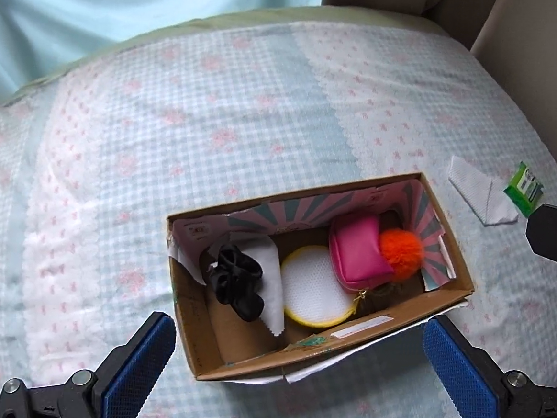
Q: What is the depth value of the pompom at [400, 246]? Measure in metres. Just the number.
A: 0.357
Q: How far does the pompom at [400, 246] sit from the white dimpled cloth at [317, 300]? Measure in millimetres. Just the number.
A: 123
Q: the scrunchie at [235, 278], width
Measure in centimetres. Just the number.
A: 6.5
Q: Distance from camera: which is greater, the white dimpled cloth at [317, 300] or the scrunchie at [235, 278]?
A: white dimpled cloth
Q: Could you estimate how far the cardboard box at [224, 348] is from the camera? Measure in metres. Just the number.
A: 0.336
